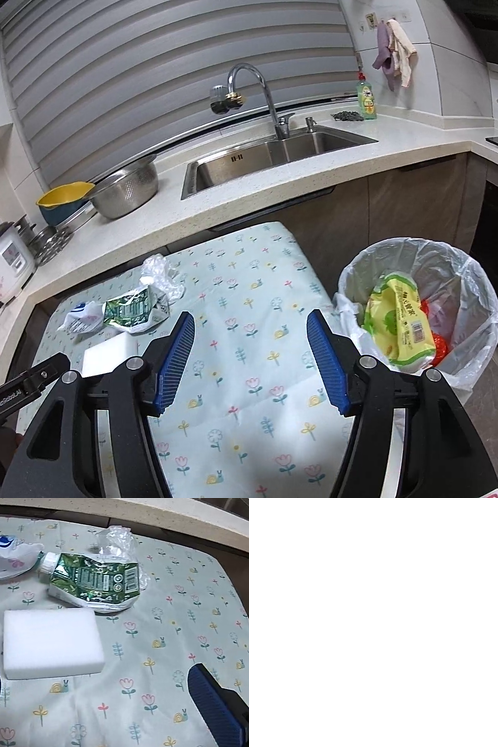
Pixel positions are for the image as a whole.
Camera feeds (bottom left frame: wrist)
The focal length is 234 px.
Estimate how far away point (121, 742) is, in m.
0.198
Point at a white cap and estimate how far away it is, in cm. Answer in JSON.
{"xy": [48, 563], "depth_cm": 28.3}
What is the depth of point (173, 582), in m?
0.371
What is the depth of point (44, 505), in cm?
39.2
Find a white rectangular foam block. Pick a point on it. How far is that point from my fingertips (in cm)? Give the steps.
Where the fingertips would meet: pixel (91, 659), depth: about 13.1 cm
White rectangular foam block: pixel (52, 642), depth: about 22.5 cm
Ahead = object depth - fingertip depth = 22.5 - 13.1 = 9.4 cm
Right of the fingertips: about -3.9 cm
Down from the fingertips: about 0.8 cm
Distance = sqrt(ahead^2 + right^2 + down^2) = sqrt(9.4^2 + (-3.9)^2 + 0.8^2) = 10.2 cm
